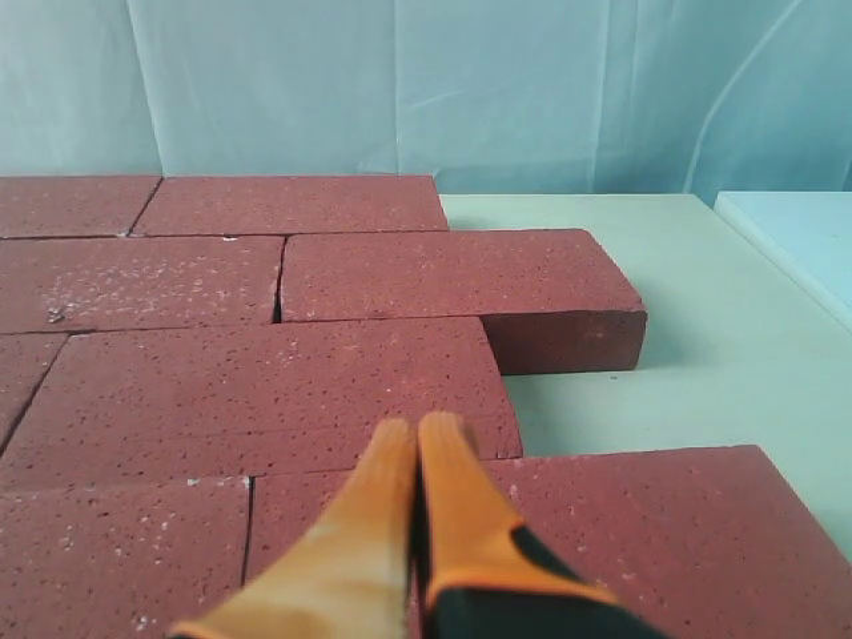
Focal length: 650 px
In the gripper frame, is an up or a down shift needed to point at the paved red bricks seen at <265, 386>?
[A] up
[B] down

B

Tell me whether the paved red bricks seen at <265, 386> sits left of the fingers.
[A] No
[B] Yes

B

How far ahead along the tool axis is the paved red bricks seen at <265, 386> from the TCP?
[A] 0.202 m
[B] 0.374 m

A

